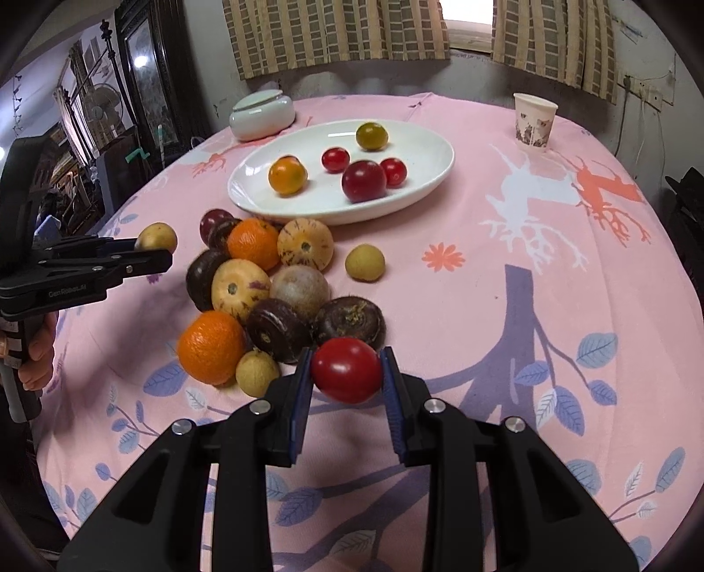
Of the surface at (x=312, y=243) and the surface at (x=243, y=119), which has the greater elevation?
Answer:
surface at (x=243, y=119)
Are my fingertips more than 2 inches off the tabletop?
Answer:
No
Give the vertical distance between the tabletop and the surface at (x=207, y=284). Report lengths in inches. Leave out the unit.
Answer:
1
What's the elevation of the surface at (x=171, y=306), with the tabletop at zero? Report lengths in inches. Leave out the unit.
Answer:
0
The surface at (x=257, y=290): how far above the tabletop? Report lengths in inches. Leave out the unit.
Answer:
1
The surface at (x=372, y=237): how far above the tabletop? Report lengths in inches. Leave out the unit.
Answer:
0
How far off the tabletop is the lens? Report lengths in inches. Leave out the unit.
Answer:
6
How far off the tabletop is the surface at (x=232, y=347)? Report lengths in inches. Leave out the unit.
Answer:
1
